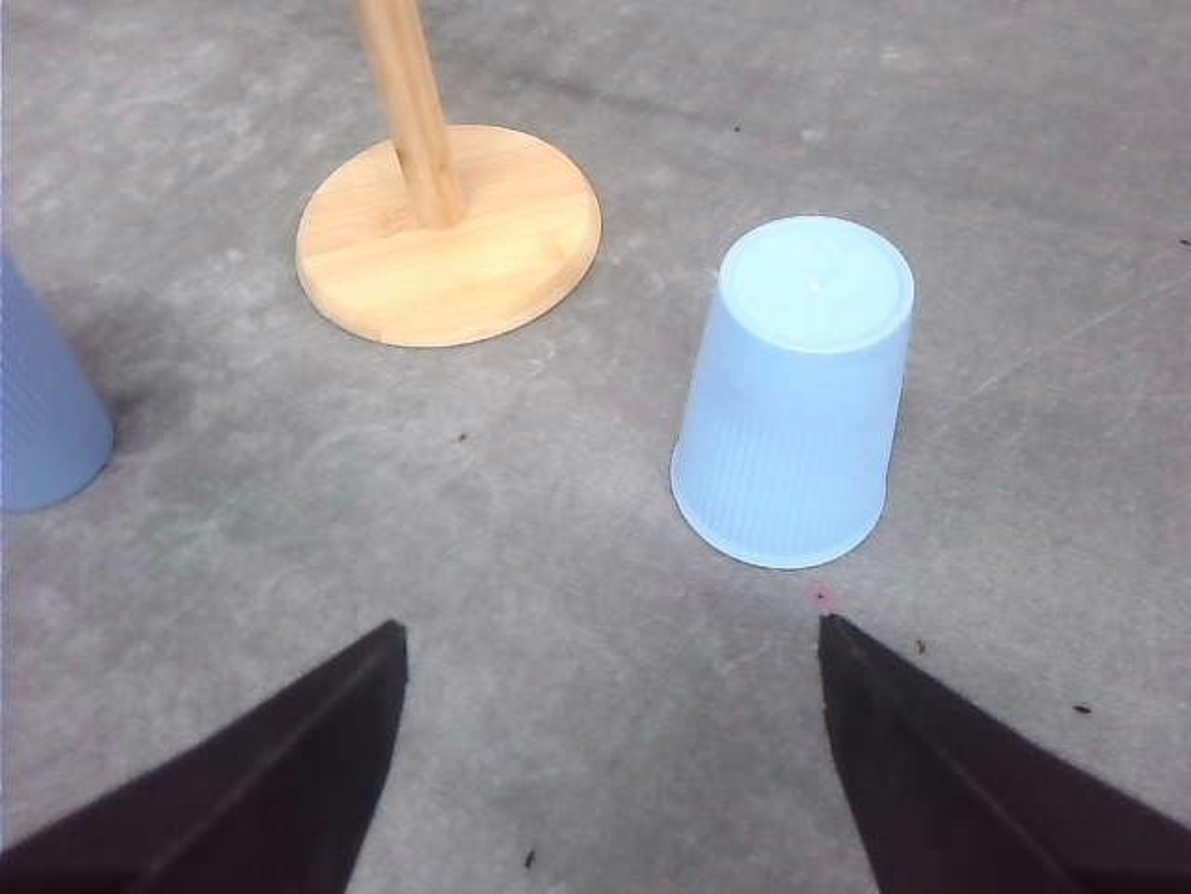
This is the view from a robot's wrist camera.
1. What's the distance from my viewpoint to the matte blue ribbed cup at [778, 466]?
Maybe 11 inches.
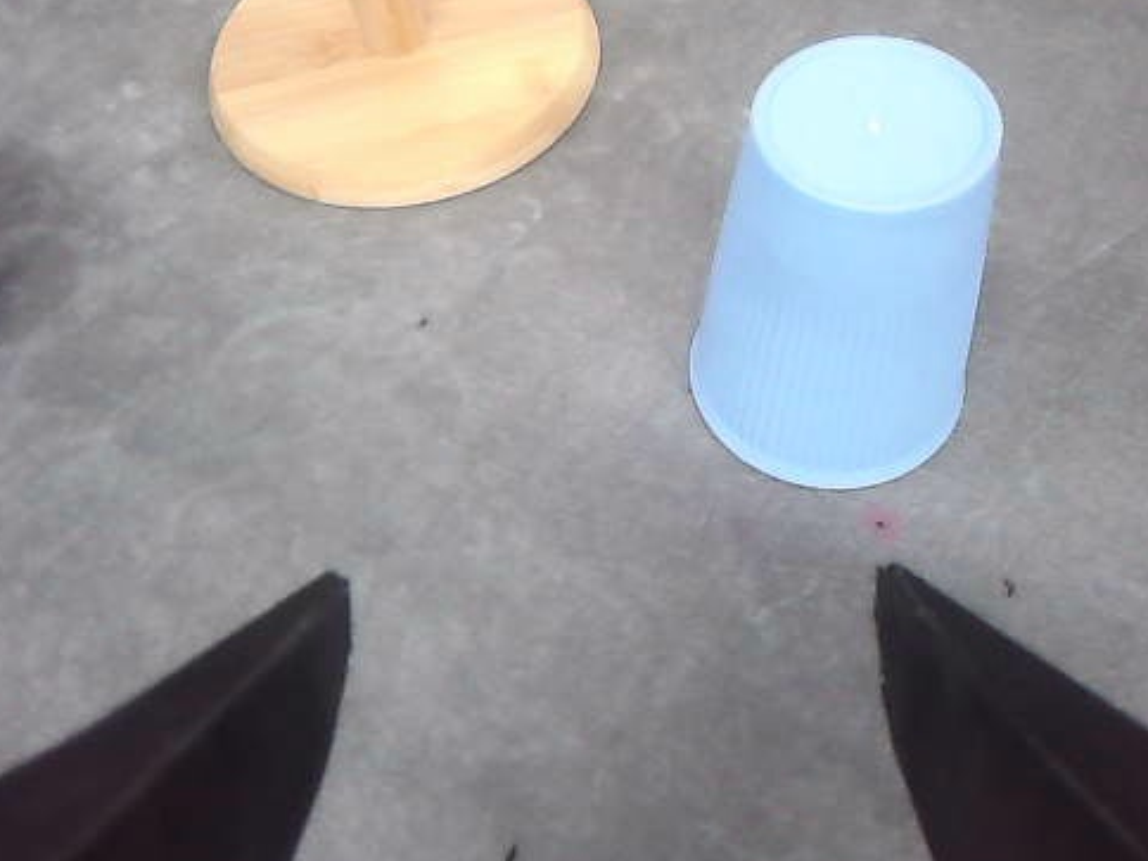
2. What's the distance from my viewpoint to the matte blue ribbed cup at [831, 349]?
Maybe 11 inches.
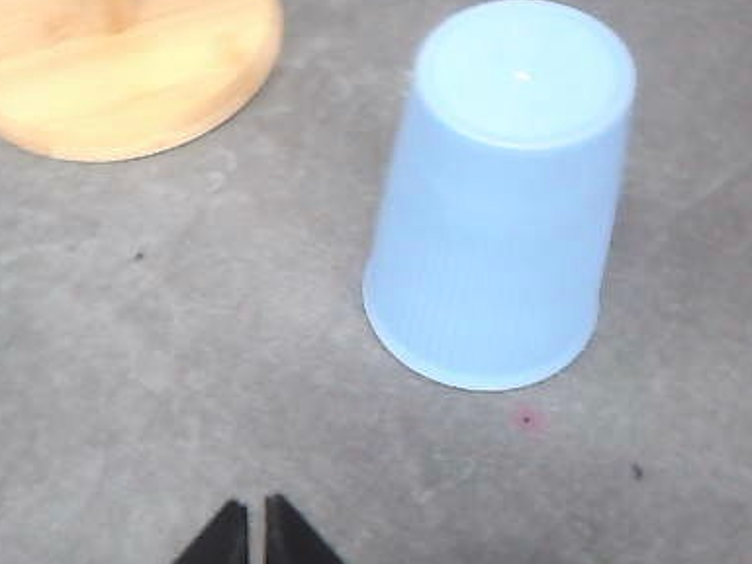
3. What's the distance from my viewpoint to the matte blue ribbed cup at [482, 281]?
Maybe 10 inches.
